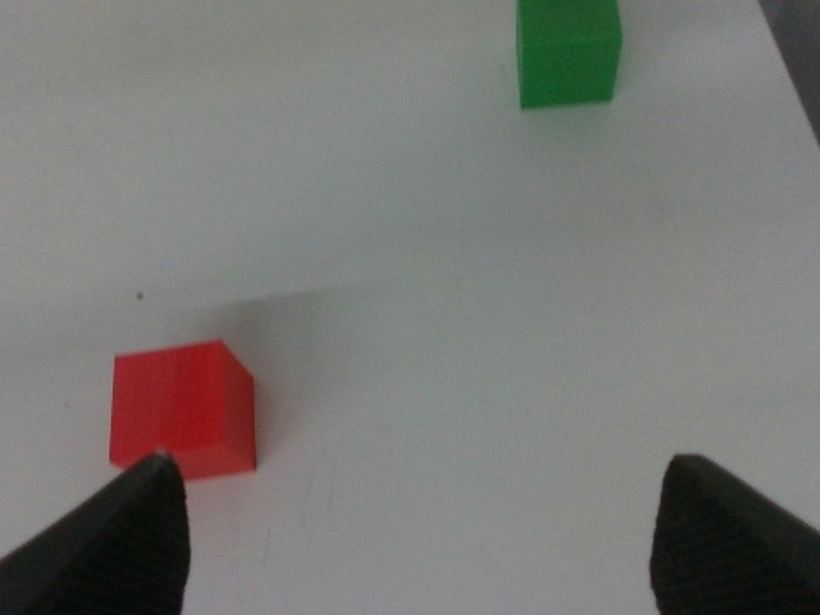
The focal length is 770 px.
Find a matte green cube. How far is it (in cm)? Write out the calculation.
Location: (569, 28)
Edges: (518, 54), (619, 54)
Apparent span = 619 - 518 = 101 px
Physical span ≈ 5.2 cm
Distance = focal length × physical span / apparent span = 770 × 5.2 / 101 = 39.6 cm
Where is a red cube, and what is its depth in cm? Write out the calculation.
Location: (181, 386)
Edges: (114, 412), (254, 408)
Apparent span = √((254 - 114)² + (412 - 408)²) = 140 px
Physical span ≈ 6.6 cm
Distance = focal length × physical span / apparent span = 770 × 6.6 / 140 = 36.3 cm
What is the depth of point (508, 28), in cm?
46.2
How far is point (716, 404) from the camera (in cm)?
35.7
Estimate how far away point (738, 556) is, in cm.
9.3
